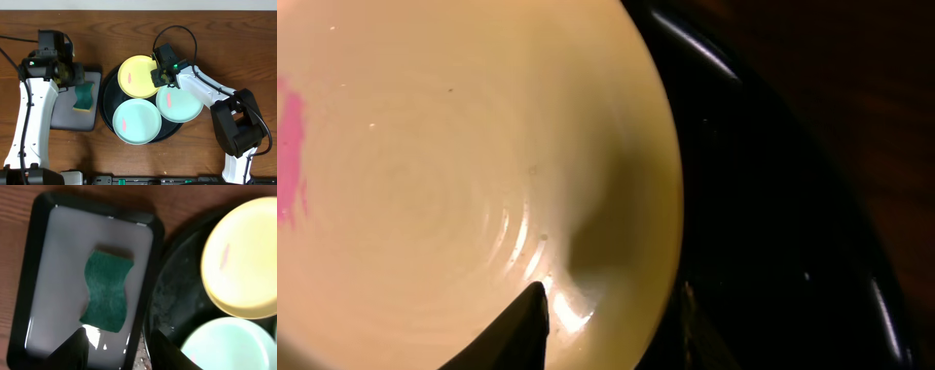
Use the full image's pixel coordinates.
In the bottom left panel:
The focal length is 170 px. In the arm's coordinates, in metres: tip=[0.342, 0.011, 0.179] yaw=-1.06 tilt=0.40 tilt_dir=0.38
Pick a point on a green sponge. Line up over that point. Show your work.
Green sponge: pixel (107, 290)
Going straight down, the gripper lands at: (112, 294)
Gap right in the picture ≈ -0.007 m
Gap up in the picture ≈ 0.006 m
Picture right, in the arm's axes = (cos(yaw), sin(yaw)) = (cos(-1.06), sin(-1.06)) = (0.489, -0.872)
Picture up, in the arm's axes = (-sin(yaw), cos(yaw)) = (0.872, 0.489)
Move = gap right × picture right + gap up × picture up = -0.007 × (0.489, -0.872) + 0.006 × (0.872, 0.489) = (0.002, 0.009) m
Target = tip + move = (0.342, 0.011) + (0.002, 0.009) = (0.344, 0.020) m
Distance to move = √(0.002² + 0.009²) = 0.009 m
Lined up to begin with (within 0.02 m)? 0.009 < 0.02, so yes
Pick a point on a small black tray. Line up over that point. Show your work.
Small black tray: pixel (32, 261)
Going straight down, the gripper lands at: (112, 294)
Gap right in the picture ≈ -0.120 m
Gap up in the picture ≈ 0.048 m
Picture right, in the arm's axes = (cos(yaw), sin(yaw)) = (cos(-1.06), sin(-1.06)) = (0.489, -0.872)
Picture up, in the arm's axes = (-sin(yaw), cos(yaw)) = (0.872, 0.489)
Move = gap right × picture right + gap up × picture up = -0.120 × (0.489, -0.872) + 0.048 × (0.872, 0.489) = (-0.017, 0.128) m
Target = tip + move = (0.342, 0.011) + (-0.017, 0.128) = (0.325, 0.139) m
Distance to move = √((-0.017)² + 0.128²) = 0.129 m
Lined up to begin with (within 0.02 m)? 0.129 ≥ 0.02, so no
